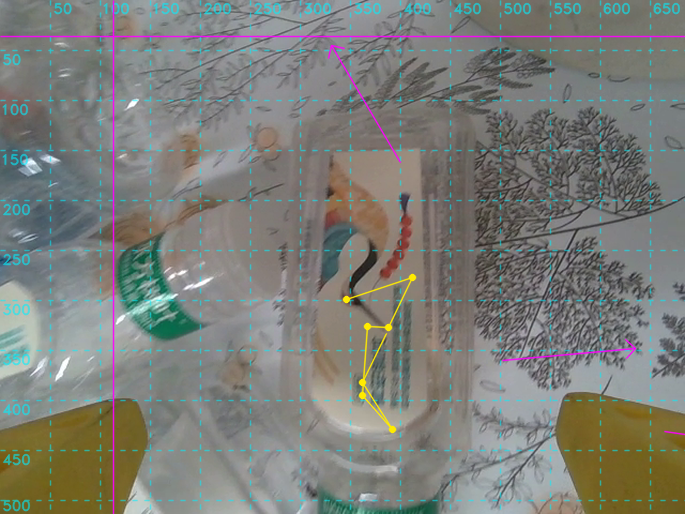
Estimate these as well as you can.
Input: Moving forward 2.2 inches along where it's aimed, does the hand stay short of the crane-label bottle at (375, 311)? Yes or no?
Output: No.
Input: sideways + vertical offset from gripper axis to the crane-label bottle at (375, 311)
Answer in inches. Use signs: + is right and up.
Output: +0.3, +0.4
